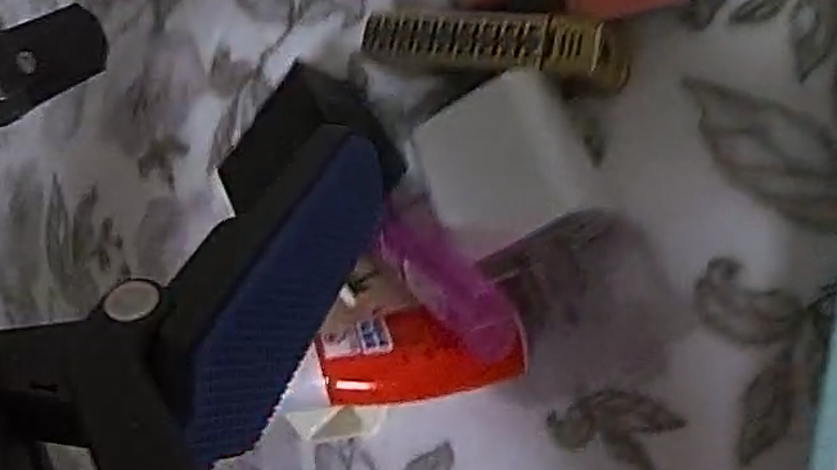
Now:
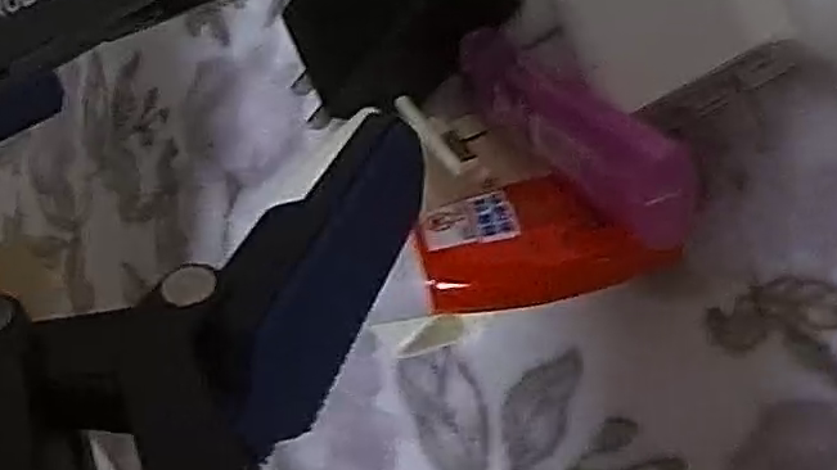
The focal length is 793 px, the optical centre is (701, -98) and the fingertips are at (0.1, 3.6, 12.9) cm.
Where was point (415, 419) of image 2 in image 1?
out of view
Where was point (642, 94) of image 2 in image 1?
[484, 248]
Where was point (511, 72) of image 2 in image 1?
[390, 226]
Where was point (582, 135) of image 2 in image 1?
[438, 278]
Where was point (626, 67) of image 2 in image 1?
[474, 226]
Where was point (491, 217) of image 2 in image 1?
[373, 335]
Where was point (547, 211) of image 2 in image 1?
[416, 334]
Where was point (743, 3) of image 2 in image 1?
[557, 181]
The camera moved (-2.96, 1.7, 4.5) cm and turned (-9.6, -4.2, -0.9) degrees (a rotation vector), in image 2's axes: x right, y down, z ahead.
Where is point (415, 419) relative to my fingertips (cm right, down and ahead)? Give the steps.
Same point in image 1: out of view, so can't triangulate
Depth ≈ 15.7 cm
Right of the camera ≈ -7.1 cm
Down from the camera ≈ 12.9 cm
From the fingertips = (right, down, depth) − fingertips = (-7.1, 12.9, 15.7) − (0.1, 3.6, 12.9) = (-7.2, 9.3, 2.8) cm
Between the fingers? no
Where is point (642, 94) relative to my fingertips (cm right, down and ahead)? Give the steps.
Same point in image 1: (484, 248)
Lens distortion: too large to triangulate
Depth ≈ 14.4 cm
Right of the camera = (x − centre x) × depth ÷ focal length = (642 − 701) × 14.4 ÷ 793 = -1.1 cm
Down from the camera = (y − centre y) × depth ÷ focal length = (94 − (-98)) × 14.4 ÷ 793 = 3.5 cm
From the fingertips = (right, down, depth) − fingertips = (-1.1, 3.5, 14.4) − (0.1, 3.6, 12.9) = (-1.2, -0.1, 1.5) cm
Between the fingers? maybe
